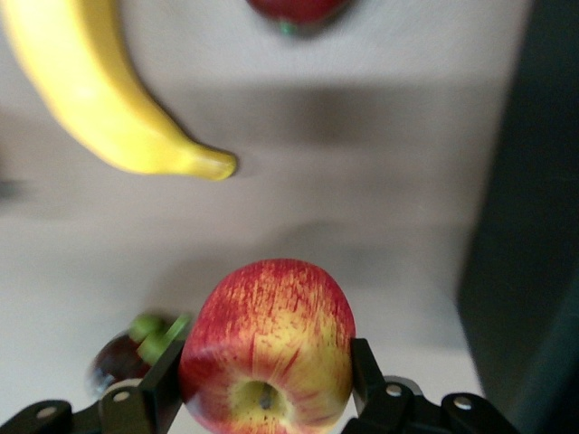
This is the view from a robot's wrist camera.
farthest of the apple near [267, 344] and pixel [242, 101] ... pixel [242, 101]
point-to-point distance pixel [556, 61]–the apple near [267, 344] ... 6.2 inches
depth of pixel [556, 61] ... 5.5 inches
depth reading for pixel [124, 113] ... 6.8 inches
